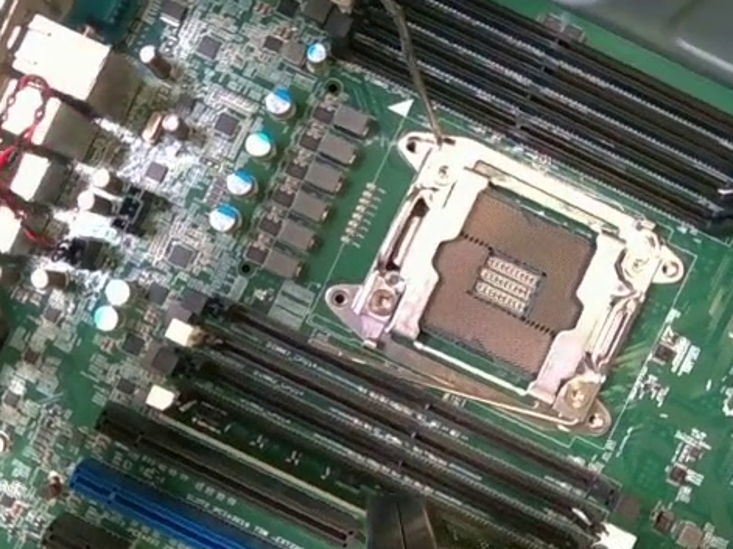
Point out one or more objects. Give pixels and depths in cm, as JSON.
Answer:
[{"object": "processor socket", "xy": [515, 283], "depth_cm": 20.6}]

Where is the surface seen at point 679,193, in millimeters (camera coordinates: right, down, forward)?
(102, -26, 202)

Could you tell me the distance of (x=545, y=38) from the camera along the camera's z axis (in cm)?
20.3

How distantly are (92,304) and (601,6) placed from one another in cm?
19.5

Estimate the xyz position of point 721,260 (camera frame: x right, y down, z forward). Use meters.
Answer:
(0.119, -0.005, 0.207)

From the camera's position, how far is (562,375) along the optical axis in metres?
0.199

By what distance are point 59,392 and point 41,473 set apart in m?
0.028

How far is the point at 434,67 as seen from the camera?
206 mm

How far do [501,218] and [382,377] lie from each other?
6.5cm

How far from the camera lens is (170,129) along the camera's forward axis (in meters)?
0.194

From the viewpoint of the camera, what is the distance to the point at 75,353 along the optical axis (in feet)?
0.667

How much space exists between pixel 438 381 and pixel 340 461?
0.042 metres

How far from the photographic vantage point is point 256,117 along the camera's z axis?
0.205 meters

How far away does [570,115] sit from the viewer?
0.666 ft

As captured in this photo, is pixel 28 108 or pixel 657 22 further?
pixel 657 22

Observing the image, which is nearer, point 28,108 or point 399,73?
point 28,108

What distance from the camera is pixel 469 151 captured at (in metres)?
0.204

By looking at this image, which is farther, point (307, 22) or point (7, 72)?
point (307, 22)
